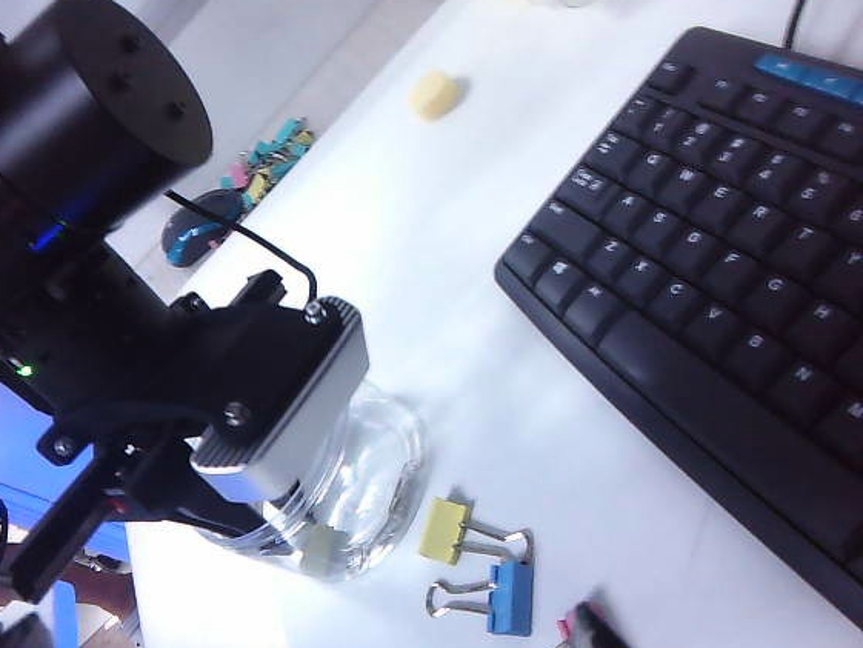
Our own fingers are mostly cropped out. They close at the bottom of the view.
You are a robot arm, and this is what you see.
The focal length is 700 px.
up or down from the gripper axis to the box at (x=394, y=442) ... down
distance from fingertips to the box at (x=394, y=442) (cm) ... 26.0
